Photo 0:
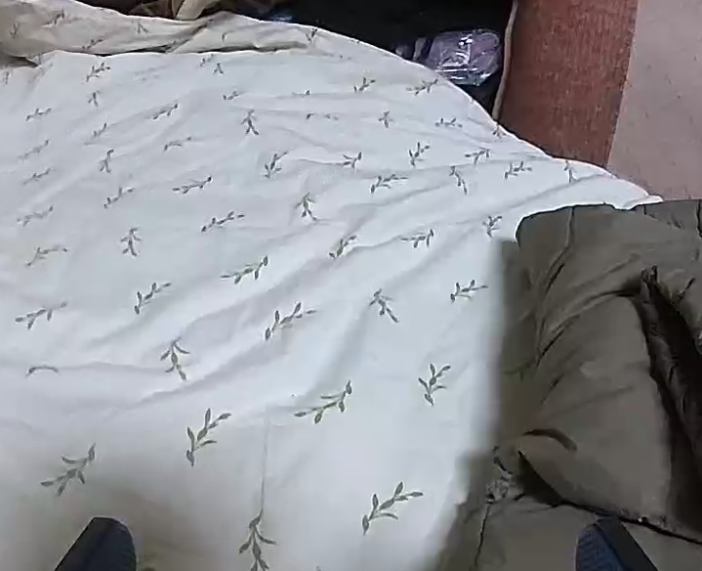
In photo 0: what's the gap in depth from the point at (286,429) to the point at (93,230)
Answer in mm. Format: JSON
{"answer_mm": 97}
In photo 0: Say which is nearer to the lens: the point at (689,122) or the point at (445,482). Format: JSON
{"answer": "point at (445,482)"}
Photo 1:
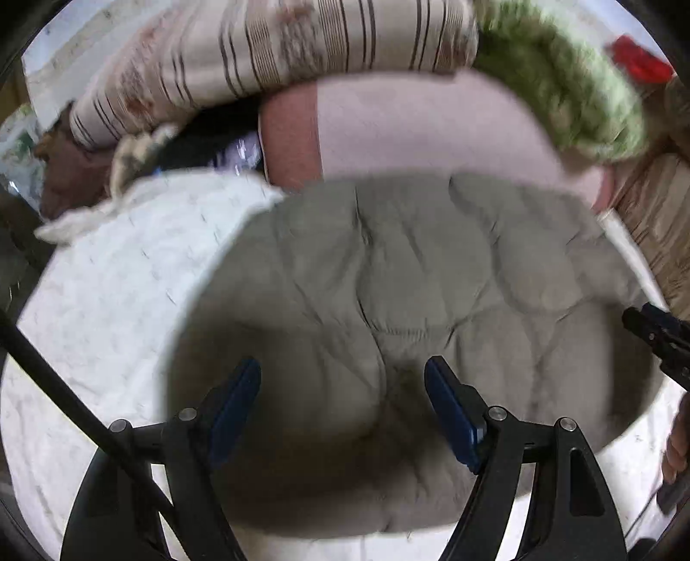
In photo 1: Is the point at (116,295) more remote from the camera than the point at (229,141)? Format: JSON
{"answer": false}
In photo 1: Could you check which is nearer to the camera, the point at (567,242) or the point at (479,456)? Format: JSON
{"answer": "point at (479,456)"}
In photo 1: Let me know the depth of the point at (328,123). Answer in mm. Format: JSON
{"answer_mm": 312}
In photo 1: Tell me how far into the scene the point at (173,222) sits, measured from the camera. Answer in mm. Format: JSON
{"answer_mm": 314}
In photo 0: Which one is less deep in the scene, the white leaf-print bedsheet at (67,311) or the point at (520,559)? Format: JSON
{"answer": "point at (520,559)"}
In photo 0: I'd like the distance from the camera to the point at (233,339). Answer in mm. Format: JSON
{"answer_mm": 267}
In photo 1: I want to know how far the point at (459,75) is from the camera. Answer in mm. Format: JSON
{"answer_mm": 294}
